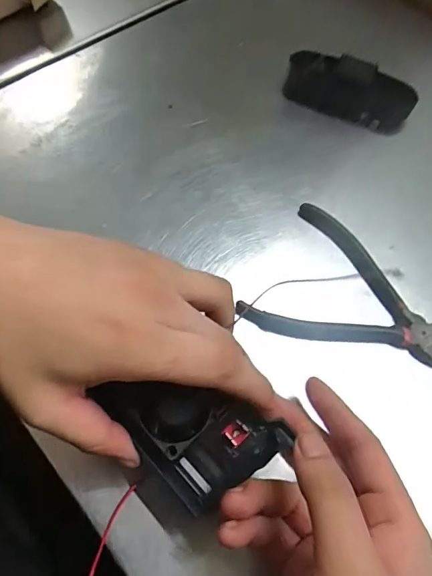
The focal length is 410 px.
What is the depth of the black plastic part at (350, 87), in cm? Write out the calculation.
Endpoints: (288, 65), (414, 108)
Actual size ≈ 12.1 cm
Apparent size = √((414 - 288)² + (108 - 65)²) = 133 px
Distance from the camera = focal length × actual size / apparent size = 410 × 12.1 / 133 = 37.3 cm
